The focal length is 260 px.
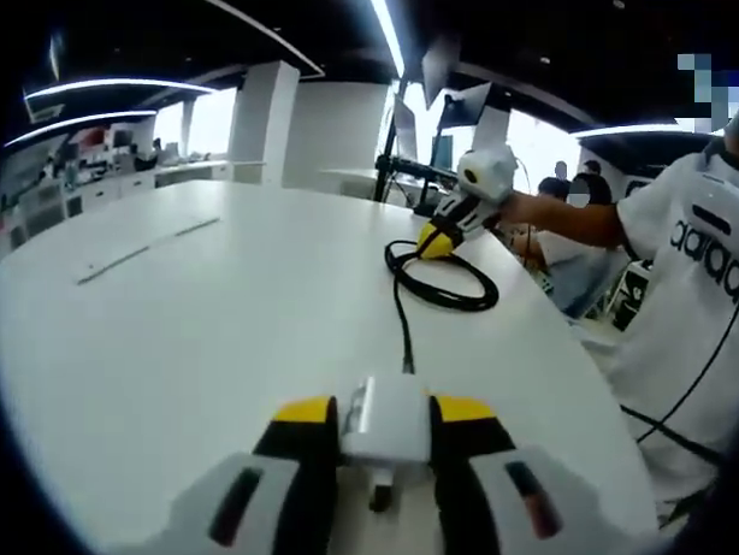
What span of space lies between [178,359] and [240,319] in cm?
6.3

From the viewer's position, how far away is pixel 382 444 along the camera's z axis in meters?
0.075

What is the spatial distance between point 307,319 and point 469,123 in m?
1.576

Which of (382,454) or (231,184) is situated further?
(231,184)

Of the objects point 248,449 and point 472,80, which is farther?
point 472,80

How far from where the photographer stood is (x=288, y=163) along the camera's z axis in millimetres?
4723

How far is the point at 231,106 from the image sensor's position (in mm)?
3771

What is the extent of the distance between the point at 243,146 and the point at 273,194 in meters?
4.043

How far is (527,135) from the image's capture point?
3584mm

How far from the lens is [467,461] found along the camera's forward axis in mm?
55

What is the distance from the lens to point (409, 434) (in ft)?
0.261

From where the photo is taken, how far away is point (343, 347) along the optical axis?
177 millimetres

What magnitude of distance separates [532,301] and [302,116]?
5.457 m

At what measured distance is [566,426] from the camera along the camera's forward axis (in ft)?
0.380

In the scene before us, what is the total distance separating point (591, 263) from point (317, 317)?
3.176 ft

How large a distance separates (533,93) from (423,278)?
185.67 inches

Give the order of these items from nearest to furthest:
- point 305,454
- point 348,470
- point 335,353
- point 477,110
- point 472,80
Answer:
1. point 305,454
2. point 348,470
3. point 335,353
4. point 477,110
5. point 472,80

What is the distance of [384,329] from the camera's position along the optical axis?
0.204 metres

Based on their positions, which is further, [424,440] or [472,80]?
[472,80]

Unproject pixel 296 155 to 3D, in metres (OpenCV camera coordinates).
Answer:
(-1.508, -2.483, 4.634)

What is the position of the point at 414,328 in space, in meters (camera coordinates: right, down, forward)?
(0.038, 0.043, 0.211)

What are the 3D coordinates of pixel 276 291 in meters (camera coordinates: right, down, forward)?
(-0.088, 0.013, 0.228)

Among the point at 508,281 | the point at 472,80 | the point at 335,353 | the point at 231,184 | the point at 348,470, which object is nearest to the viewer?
the point at 348,470
